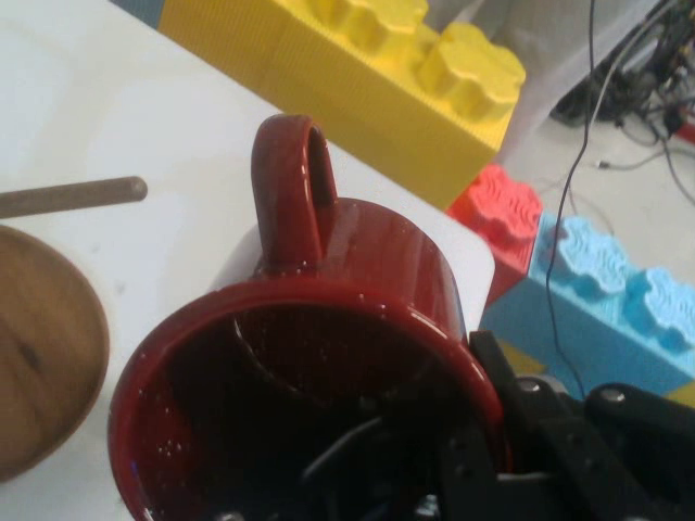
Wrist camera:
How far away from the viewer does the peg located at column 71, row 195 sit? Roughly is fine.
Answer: 24 centimeters or so.
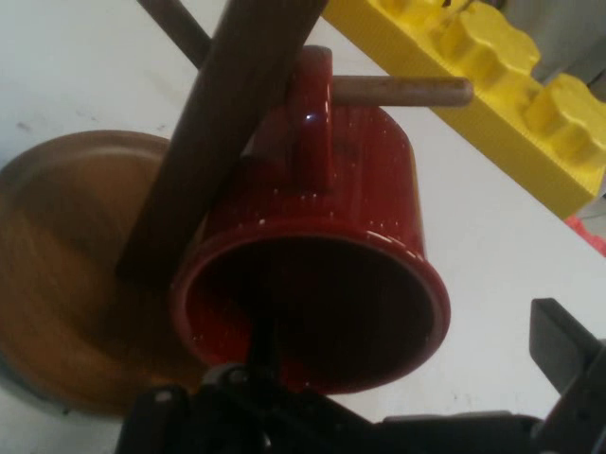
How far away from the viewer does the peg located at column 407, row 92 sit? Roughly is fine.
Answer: 18 centimeters or so.
